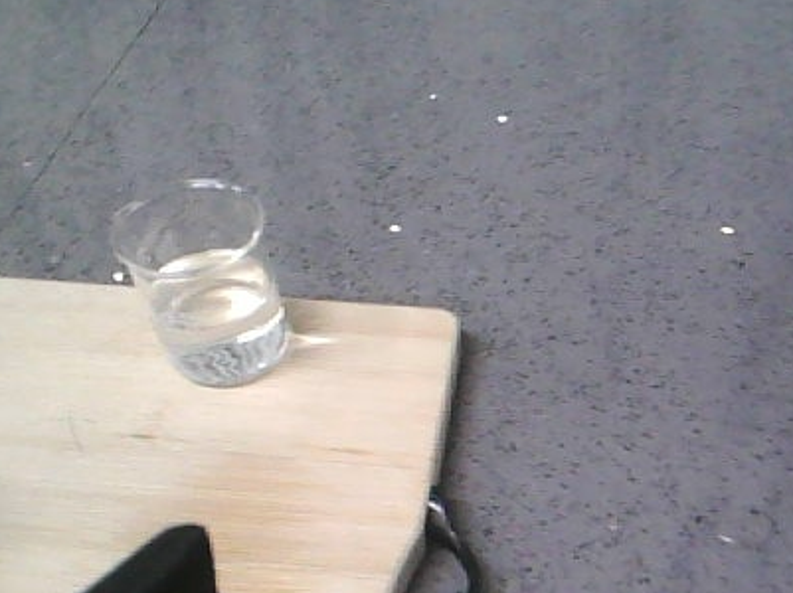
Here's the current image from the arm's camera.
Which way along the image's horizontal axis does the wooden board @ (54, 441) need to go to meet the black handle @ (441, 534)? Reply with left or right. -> Right
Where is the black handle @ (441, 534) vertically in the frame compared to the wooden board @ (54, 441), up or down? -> Down
